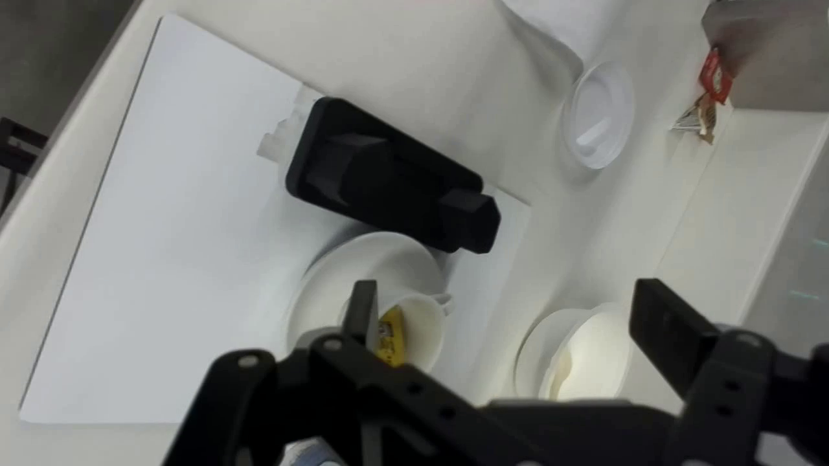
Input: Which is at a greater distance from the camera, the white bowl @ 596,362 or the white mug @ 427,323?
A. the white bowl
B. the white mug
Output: A
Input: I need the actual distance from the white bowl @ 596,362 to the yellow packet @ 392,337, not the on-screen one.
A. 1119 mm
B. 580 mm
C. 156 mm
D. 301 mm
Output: D
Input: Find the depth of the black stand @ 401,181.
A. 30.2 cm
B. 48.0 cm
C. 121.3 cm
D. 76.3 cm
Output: A
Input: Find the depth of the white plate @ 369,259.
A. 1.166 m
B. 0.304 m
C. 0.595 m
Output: B
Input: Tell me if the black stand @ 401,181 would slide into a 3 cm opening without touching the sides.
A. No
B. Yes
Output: A
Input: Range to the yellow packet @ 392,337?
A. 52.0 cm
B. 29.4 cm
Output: B
